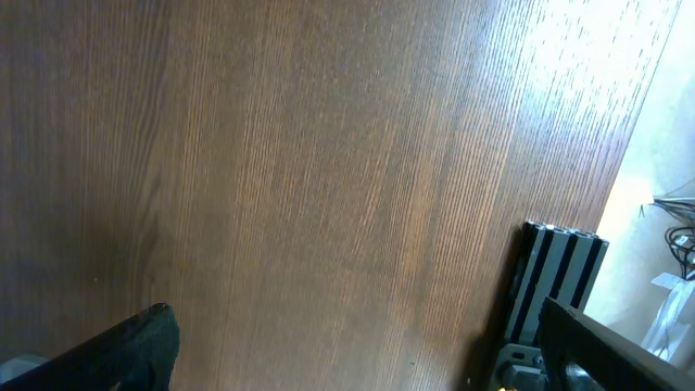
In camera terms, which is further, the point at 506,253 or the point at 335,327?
the point at 335,327

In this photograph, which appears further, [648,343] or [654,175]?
[648,343]

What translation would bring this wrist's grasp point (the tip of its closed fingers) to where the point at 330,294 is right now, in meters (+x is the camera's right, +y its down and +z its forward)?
(-0.013, 0.059, 0.233)

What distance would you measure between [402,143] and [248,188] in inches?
5.44

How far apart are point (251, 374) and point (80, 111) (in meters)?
0.290

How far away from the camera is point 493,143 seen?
29.0cm

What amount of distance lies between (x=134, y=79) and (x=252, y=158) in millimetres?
117

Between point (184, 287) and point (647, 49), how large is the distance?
44.0cm

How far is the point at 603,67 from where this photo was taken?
0.273 m

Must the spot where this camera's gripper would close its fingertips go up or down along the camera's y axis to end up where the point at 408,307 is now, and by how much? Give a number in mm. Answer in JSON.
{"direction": "down", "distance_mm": 71}

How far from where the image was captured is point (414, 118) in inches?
11.36

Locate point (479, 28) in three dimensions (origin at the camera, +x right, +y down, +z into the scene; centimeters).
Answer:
(10.5, -12.8, 27.1)

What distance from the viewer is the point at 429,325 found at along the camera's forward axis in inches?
13.02

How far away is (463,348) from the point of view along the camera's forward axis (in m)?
0.334

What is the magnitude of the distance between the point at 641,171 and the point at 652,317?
13.8cm

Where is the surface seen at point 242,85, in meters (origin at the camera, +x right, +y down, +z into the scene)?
(-0.083, -0.089, 0.289)

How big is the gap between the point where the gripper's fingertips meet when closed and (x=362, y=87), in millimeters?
226

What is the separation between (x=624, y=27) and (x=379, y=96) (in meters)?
0.192

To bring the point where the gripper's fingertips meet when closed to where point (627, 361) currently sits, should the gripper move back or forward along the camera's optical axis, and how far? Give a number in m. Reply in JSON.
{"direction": "back", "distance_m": 0.032}

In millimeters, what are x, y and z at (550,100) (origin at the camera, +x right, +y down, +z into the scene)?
(165, -75, 280)

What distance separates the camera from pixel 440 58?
27.7 centimetres

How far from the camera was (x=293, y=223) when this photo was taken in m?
0.314

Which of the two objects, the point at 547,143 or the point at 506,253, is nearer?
the point at 547,143

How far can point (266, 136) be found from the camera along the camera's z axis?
0.298m

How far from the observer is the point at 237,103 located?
293 mm
